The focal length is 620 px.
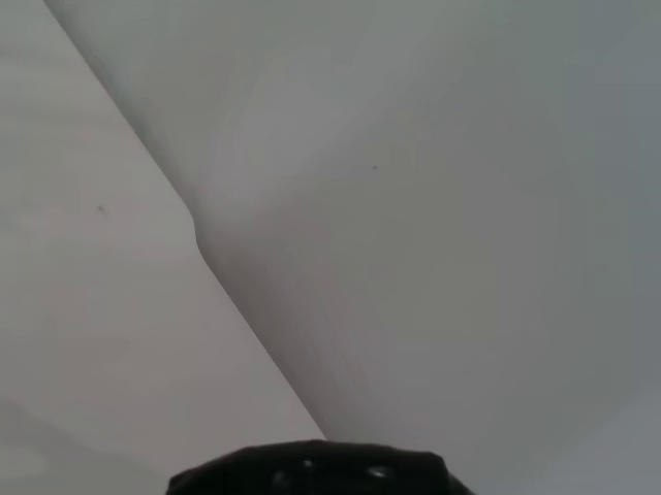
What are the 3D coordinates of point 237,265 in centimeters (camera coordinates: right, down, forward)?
(-9.1, 1.5, 56.6)

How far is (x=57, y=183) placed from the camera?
1.510 feet

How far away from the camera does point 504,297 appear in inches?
17.91

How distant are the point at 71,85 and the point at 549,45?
1.339ft

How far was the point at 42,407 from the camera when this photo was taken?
0.33 meters

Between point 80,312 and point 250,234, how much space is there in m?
0.19

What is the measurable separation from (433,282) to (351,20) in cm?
22.0

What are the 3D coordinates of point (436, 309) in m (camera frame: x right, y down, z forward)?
(0.076, 0.047, 0.480)

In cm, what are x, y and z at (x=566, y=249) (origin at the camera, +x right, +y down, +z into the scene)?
(15.8, 0.0, 43.4)

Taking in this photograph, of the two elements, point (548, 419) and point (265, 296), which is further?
point (265, 296)

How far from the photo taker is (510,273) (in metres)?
0.45

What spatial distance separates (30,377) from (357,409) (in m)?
0.26

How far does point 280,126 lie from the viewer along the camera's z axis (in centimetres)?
54.0

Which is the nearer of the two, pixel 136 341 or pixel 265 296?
pixel 136 341

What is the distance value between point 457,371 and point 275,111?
26.5 cm

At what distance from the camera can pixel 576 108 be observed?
0.43 meters

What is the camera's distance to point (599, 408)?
0.43 meters

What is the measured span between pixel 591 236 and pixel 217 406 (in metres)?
0.28

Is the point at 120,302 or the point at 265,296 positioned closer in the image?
the point at 120,302

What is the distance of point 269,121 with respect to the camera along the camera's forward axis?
545 mm

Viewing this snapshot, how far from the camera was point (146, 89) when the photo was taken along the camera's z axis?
0.61 m
